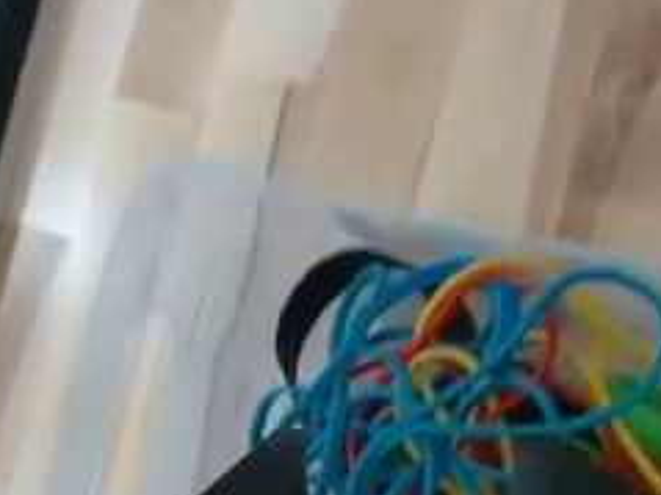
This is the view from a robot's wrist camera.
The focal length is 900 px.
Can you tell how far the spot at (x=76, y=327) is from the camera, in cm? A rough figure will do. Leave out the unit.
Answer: 33
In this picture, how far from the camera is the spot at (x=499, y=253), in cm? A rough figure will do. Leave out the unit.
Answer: 26
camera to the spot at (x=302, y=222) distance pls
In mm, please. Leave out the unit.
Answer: 294
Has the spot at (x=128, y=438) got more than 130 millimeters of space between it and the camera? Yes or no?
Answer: Yes.
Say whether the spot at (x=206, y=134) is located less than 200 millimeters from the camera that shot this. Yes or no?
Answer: No.
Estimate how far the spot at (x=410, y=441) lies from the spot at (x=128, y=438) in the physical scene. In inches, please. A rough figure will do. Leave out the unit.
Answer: 5
